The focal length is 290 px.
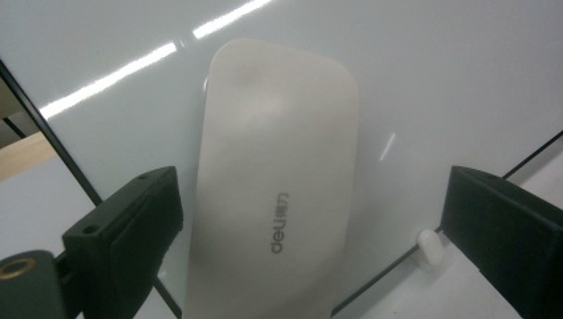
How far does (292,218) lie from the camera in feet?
0.352

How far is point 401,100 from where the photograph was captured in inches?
6.15

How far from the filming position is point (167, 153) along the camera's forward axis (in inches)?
4.70

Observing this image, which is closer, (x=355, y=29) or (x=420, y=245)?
(x=355, y=29)

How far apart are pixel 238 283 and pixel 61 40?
11.0cm

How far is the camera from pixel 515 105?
18.5 cm

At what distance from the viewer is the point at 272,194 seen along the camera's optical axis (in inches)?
4.15

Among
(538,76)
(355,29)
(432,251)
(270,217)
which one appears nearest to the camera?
(270,217)

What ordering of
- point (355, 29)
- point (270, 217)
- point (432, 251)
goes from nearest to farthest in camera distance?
point (270, 217) < point (355, 29) < point (432, 251)

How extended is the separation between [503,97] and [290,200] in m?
0.166

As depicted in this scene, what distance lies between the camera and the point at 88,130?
11.0 cm

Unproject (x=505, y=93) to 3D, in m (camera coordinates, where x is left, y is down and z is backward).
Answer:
(-0.142, -0.042, -0.182)

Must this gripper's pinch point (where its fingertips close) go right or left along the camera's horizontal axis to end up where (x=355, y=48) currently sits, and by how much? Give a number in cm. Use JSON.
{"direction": "right", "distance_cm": 2.8}

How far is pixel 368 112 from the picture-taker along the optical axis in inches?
5.91

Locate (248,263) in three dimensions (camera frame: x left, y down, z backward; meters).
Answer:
(0.012, 0.038, -0.104)

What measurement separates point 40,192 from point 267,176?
279mm

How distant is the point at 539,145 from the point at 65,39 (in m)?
0.273

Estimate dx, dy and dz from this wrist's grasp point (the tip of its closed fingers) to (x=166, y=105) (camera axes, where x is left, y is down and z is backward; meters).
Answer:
(0.057, -0.030, -0.005)

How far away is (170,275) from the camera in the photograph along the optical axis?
123mm

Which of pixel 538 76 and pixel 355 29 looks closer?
pixel 355 29

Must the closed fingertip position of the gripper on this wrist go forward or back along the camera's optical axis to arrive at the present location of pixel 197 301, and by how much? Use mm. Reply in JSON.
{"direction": "back", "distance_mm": 22}

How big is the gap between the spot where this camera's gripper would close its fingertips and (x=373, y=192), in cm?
5.9

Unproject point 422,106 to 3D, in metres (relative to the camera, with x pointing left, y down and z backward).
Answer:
(-0.079, -0.030, -0.162)

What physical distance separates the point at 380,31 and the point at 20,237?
31.8cm

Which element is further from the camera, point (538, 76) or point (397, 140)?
point (538, 76)

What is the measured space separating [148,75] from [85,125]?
0.030 metres

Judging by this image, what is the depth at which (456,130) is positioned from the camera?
171 mm
